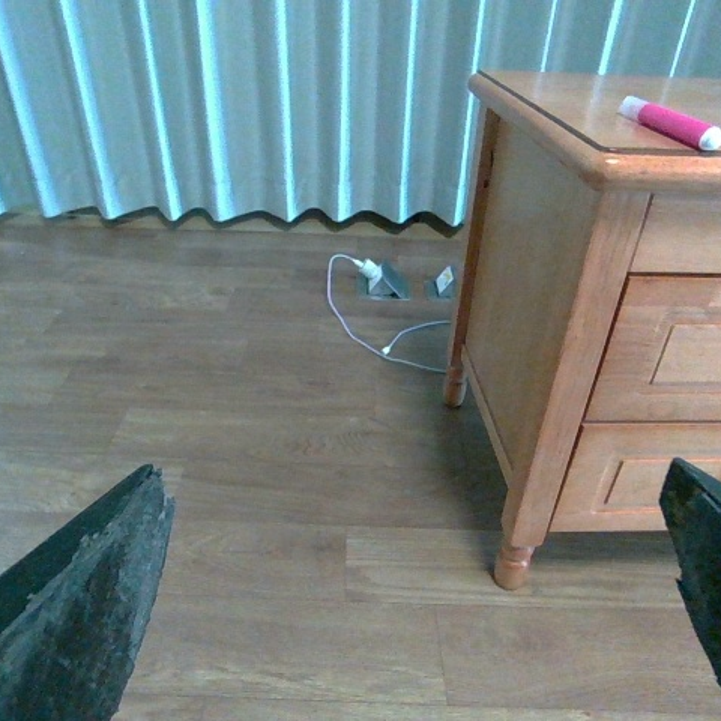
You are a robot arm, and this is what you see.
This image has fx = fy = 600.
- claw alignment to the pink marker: right 228 millimeters, up 4 millimeters
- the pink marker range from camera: 429 millimeters
